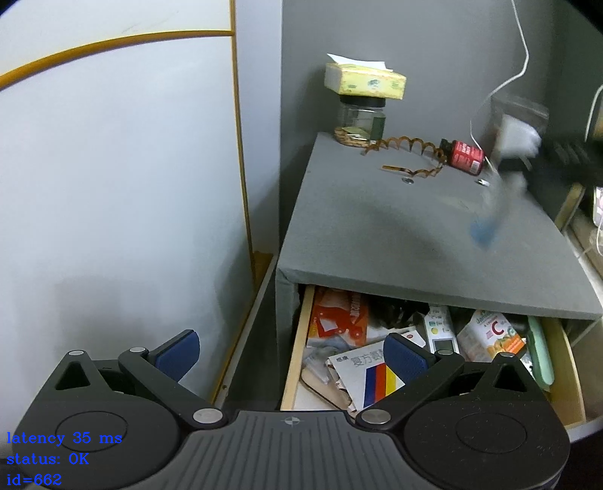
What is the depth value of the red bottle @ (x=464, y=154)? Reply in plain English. 418 mm.
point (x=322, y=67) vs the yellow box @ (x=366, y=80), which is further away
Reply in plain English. My answer is point (x=322, y=67).
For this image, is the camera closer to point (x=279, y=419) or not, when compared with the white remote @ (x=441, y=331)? yep
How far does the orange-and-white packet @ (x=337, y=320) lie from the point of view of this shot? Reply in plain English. I'd estimate 358 mm.
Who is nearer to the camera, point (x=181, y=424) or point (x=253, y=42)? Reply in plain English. Point (x=181, y=424), by the look of it.
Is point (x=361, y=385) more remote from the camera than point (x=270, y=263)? nope
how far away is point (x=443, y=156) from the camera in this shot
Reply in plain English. Its depth is about 453 mm.
